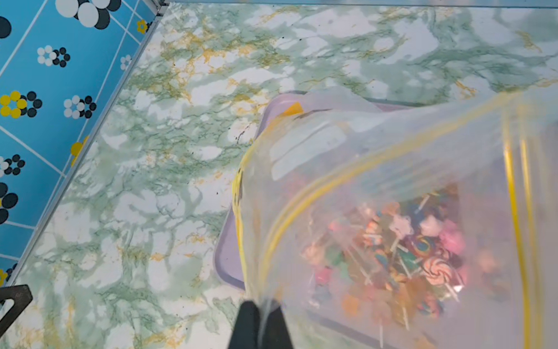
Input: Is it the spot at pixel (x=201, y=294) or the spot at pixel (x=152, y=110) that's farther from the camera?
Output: the spot at pixel (x=152, y=110)
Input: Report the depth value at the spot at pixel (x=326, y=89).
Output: 56.4 cm
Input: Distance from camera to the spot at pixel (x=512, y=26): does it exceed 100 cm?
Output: no
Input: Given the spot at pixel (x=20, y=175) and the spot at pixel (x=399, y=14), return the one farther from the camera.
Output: the spot at pixel (x=20, y=175)
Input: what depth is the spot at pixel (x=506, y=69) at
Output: 49.2 cm
